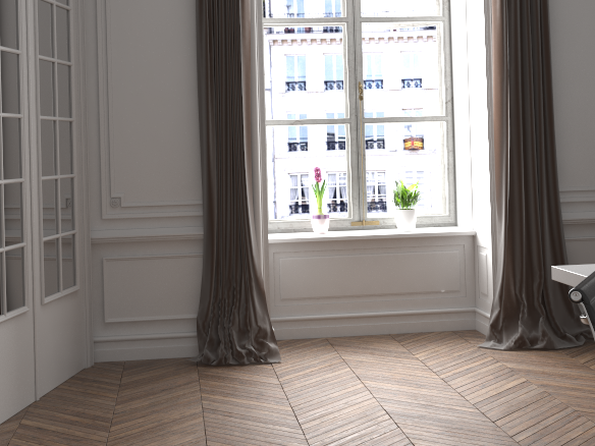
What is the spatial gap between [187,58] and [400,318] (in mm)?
2303

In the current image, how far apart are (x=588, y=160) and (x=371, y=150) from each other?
3.59m

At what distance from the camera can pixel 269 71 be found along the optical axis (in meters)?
9.25

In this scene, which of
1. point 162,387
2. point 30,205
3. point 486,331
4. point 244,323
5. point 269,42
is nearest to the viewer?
point 30,205

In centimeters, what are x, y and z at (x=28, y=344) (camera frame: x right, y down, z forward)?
(-140, 63, 474)

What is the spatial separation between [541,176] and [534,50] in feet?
2.71

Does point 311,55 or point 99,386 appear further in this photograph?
point 311,55

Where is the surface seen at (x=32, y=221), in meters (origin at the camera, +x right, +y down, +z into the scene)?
(-1.41, -0.01, 4.77)

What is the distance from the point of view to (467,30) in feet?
20.5

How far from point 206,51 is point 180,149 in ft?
2.11

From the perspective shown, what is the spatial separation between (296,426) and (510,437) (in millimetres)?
966

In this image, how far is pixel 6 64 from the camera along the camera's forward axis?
14.6ft

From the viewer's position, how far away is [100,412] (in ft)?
15.1

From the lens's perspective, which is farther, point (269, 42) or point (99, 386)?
point (269, 42)

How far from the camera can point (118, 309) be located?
18.7 ft

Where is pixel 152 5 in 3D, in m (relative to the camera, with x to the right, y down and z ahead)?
(-0.92, -1.38, 5.59)

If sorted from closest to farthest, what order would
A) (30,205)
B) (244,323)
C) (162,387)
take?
(30,205)
(162,387)
(244,323)

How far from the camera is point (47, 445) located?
13.5ft

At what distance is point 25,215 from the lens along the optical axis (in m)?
4.67

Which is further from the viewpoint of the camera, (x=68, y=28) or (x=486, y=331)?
(x=486, y=331)

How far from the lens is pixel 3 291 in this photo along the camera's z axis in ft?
14.6

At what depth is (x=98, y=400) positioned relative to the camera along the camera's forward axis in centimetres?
482

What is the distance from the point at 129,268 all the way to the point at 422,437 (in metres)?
2.35
